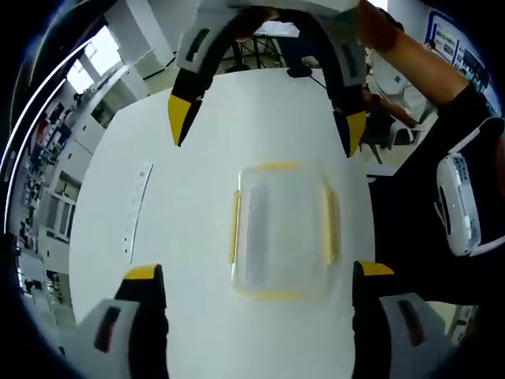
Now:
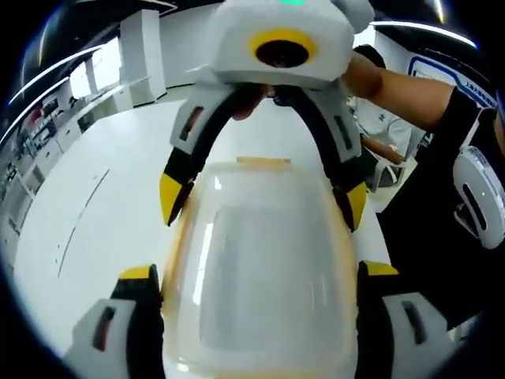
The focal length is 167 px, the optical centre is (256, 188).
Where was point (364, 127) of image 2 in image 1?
[380, 86]
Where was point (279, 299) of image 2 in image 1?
[292, 247]
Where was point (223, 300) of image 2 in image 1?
[260, 248]
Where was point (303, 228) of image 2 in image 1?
[309, 200]
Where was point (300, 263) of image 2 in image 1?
[306, 224]
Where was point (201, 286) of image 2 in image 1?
[246, 241]
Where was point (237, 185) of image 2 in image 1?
[263, 168]
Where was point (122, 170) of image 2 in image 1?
[167, 163]
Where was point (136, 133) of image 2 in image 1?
[165, 123]
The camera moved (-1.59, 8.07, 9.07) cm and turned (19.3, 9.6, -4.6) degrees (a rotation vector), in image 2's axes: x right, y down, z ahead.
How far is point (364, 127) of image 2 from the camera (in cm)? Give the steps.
In image 1: (380, 86)
Lens distortion: too large to triangulate
Depth by eye ≈ 78.2 cm
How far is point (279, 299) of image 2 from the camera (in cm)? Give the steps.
In image 1: (292, 247)
Lens distortion: too large to triangulate
Depth by eye ≈ 14.8 cm
